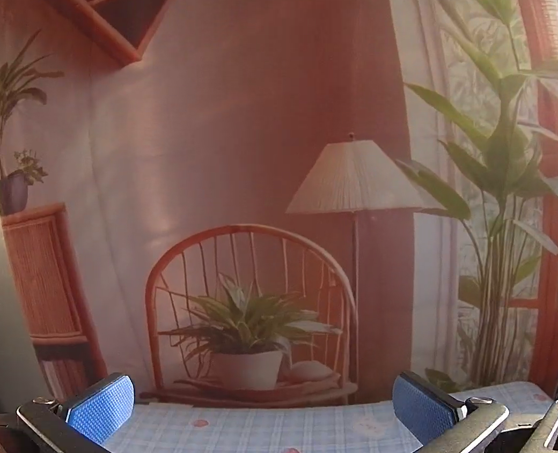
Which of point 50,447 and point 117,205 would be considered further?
point 117,205

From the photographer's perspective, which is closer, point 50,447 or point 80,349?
point 50,447

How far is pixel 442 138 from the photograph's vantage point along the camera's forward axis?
67.5cm

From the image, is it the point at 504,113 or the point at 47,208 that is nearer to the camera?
the point at 504,113

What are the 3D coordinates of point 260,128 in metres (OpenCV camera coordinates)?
(-0.032, -0.174, 0.694)

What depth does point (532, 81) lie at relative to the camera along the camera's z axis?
64.0cm

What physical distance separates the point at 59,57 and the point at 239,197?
48.9 cm

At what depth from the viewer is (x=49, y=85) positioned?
70.0 centimetres

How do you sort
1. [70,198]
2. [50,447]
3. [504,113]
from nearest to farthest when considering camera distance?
[50,447]
[504,113]
[70,198]

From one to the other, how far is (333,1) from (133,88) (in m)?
0.400

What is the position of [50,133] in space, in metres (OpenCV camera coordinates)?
(-0.465, -0.206, 0.717)

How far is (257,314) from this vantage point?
2.484 ft

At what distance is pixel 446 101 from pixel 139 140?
56.7 centimetres

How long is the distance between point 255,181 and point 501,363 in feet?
2.118

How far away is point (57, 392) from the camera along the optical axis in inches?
32.35

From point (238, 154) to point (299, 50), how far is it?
8.59 inches

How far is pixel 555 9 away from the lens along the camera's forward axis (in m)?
0.606

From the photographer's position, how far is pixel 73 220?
0.744 m

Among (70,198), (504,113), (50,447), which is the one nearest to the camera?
(50,447)

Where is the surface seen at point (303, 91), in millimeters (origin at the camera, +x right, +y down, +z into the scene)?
(43, -237, 676)

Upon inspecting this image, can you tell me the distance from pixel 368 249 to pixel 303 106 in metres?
0.281

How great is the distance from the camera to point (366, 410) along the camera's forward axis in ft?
2.113

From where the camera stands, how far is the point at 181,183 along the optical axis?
72.0 cm
